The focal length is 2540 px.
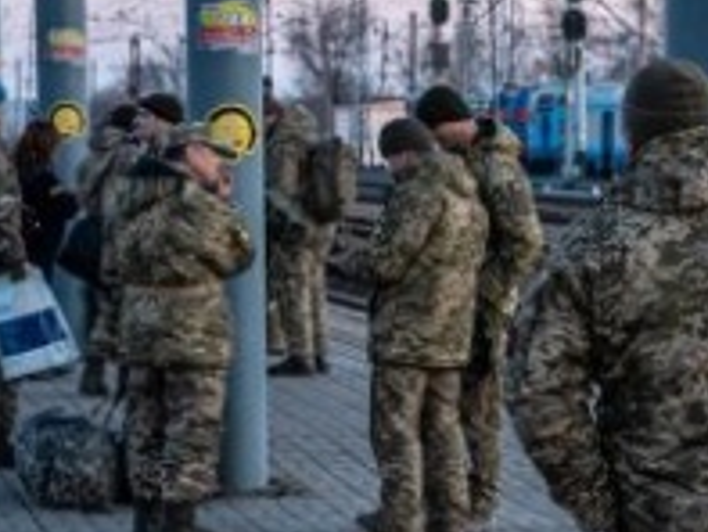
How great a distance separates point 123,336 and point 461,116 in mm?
1709

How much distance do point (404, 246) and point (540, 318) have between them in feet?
16.9

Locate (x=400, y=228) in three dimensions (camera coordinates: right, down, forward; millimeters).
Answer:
(194, -156, 10596)

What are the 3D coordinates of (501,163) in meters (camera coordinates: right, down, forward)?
(0.65, -0.45, 11.21)

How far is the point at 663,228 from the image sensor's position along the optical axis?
5.39 meters

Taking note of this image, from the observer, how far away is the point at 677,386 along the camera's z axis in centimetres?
537

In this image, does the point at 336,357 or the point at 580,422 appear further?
the point at 336,357

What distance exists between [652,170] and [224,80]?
300 inches

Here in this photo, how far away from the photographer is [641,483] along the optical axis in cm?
544

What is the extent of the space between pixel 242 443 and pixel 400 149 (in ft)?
8.66

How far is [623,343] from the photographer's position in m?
5.42

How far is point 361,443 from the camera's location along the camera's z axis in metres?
14.9

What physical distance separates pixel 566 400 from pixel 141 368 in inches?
220

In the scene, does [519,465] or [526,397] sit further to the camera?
[519,465]

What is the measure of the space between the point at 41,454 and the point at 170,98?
2386mm

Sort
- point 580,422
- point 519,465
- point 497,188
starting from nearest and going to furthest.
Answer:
point 580,422 → point 497,188 → point 519,465

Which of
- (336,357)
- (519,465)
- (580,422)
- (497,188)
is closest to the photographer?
(580,422)

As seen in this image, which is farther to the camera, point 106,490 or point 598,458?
point 106,490

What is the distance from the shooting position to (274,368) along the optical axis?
756 inches

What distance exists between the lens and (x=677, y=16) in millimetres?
6438

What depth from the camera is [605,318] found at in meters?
5.41

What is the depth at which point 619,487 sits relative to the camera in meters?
5.51

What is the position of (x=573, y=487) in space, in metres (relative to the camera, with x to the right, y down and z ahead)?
(0.47, 0.48, 5.46)
